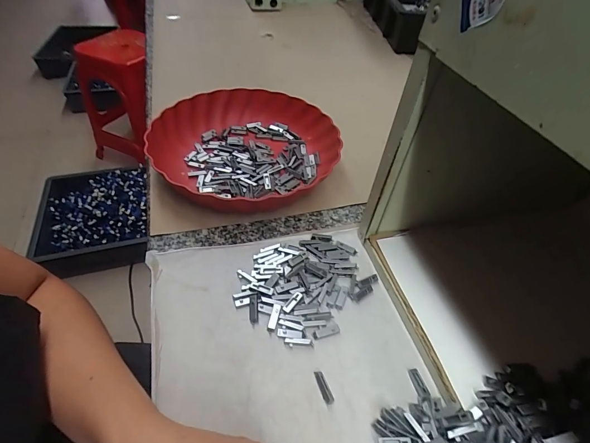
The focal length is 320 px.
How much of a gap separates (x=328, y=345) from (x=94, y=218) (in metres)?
1.10

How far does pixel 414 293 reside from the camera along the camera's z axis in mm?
405

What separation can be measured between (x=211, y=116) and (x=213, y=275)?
0.28m

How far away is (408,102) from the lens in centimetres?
25.4

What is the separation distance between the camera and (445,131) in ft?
0.89

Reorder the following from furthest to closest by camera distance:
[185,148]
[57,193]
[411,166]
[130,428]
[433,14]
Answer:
1. [57,193]
2. [185,148]
3. [411,166]
4. [433,14]
5. [130,428]

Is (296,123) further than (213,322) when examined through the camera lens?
Yes

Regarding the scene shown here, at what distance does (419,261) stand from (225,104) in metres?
0.36

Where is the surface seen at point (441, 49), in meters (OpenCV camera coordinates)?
(0.093, -0.110, 0.206)

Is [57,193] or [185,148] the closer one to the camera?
[185,148]

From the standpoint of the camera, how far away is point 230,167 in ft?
1.44

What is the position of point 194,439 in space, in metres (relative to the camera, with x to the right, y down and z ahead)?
(-0.057, 0.125, 0.185)

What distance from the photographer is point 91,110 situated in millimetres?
1467

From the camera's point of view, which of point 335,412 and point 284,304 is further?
point 284,304

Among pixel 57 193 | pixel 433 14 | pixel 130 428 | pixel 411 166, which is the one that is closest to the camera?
pixel 130 428

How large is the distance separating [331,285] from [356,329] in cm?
5.0

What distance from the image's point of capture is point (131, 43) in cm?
125.5

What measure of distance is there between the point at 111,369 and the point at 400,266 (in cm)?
30.5

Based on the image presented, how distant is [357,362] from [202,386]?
0.13 m

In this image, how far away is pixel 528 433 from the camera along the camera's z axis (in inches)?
8.76

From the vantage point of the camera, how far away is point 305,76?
1.05 metres

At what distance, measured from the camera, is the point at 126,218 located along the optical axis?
3.795 feet

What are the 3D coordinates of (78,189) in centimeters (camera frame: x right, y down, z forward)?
(-83.9, -12.4, 125.4)
